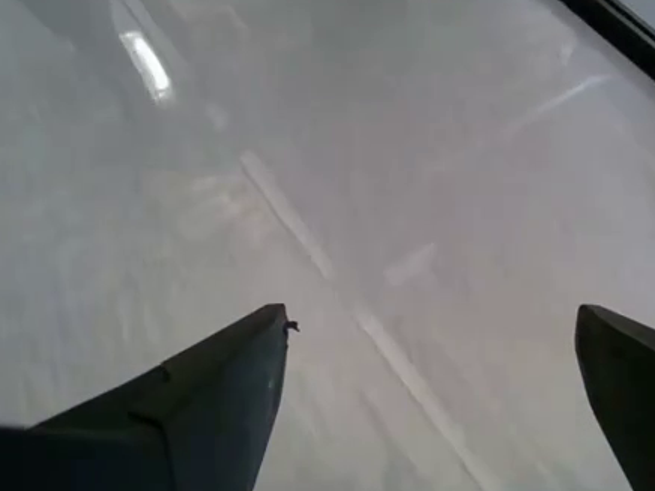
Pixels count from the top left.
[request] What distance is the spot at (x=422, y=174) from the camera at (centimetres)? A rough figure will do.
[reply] 32 centimetres, roughly.
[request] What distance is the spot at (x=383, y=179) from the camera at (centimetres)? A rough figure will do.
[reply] 31 centimetres, roughly.
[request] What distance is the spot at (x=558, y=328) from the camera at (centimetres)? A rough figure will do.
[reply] 27 centimetres, roughly.
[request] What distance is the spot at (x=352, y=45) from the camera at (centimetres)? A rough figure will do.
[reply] 37 centimetres, roughly.
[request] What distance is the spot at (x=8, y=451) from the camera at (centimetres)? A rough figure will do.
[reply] 4 centimetres, roughly.
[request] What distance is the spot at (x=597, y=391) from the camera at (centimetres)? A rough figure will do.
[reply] 9 centimetres, roughly.
